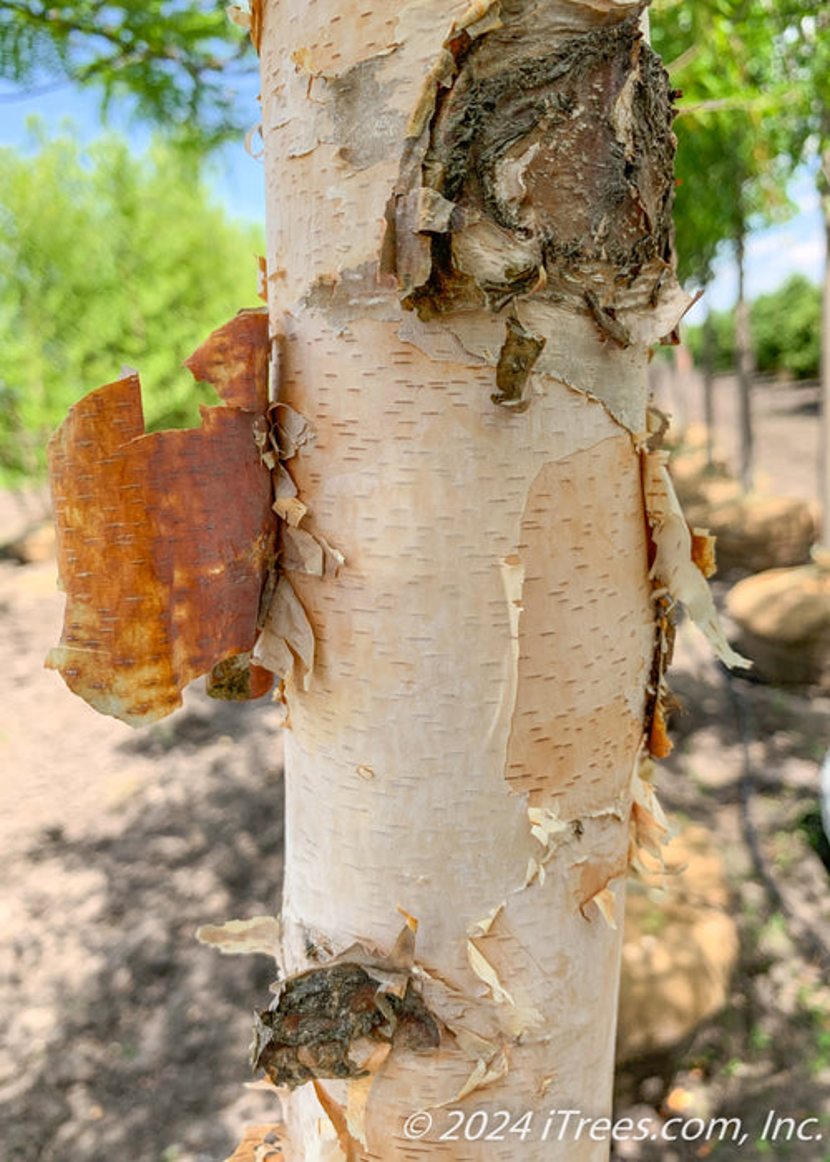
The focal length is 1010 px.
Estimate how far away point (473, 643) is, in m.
0.278
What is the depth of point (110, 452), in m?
0.273
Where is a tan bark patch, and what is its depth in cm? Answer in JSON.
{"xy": [163, 535], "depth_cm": 27.6}
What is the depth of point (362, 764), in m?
0.283
